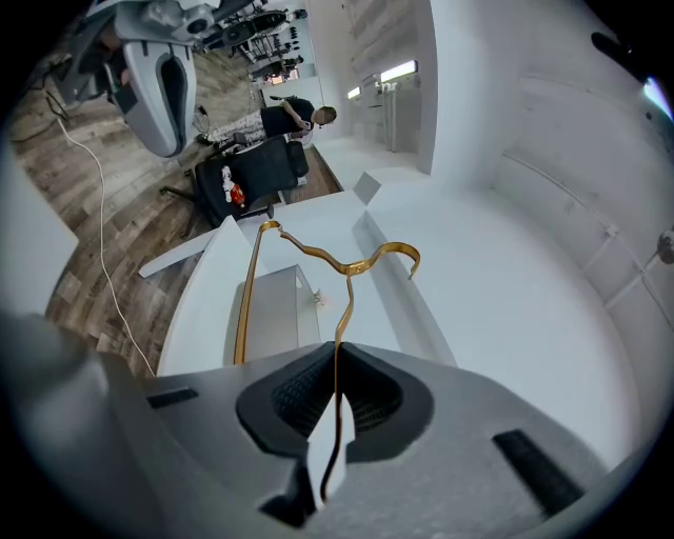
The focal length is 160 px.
The point at (211,219) to the point at (435,172), how far? Measure in centimeters.
=> 212 cm.
Does the point at (403,163) fall at a range of less than 100 cm from the camera? Write 1 for yes and 0 for no.
=> 0
Give me the direct distance from the point at (403,163) to the point at (284,201). Measure in centimeters.
=> 185 cm.
Checking: how far is the point at (435,172) from my camera right now? Measure in centimeters.
=> 116 cm.
Please tell me the depth of the point at (214,262) as seen from the camera. Measure in centimeters.
=> 42 cm.
camera to the point at (220,279) distance pls
Measure in centimeters.
=> 44 cm.
